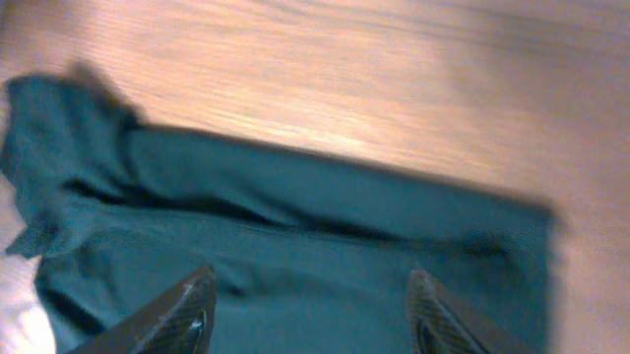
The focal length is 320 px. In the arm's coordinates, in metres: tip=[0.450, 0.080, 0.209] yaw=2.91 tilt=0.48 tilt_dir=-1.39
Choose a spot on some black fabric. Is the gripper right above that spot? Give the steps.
Black fabric: pixel (150, 203)
Going straight down, the gripper lands at: (360, 214)
Offset right in the picture ≈ -0.216 m
Offset up in the picture ≈ 0.008 m
Picture right, in the arm's axes = (cos(yaw), sin(yaw)) = (cos(2.91), sin(2.91)) = (-0.973, 0.230)
Picture up, in the arm's axes = (-sin(yaw), cos(yaw)) = (-0.230, -0.973)
Move = offset right × picture right + offset up × picture up = -0.216 × (-0.973, 0.230) + 0.008 × (-0.230, -0.973) = (0.208, -0.057) m
Target = tip + move = (0.450, 0.080) + (0.208, -0.057) = (0.658, 0.023) m
Distance to move = √(0.208² + (-0.057)²) = 0.216 m
Lined up (within 0.02 m)? 0.216 ≥ 0.02, so no
